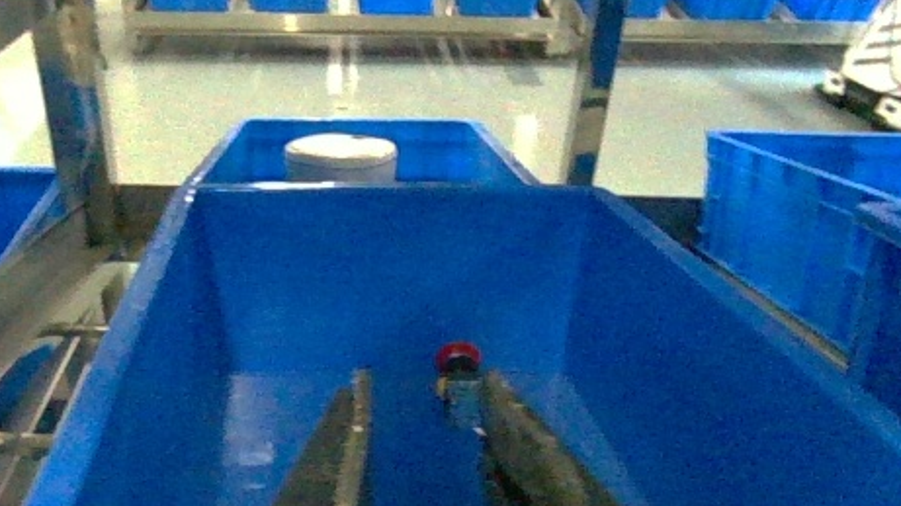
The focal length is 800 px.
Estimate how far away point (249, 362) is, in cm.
68.9
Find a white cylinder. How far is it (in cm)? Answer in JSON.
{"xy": [323, 157], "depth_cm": 96.6}
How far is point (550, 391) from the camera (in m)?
0.670
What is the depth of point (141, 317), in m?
0.417
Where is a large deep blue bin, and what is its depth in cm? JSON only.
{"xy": [565, 323], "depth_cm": 68.7}
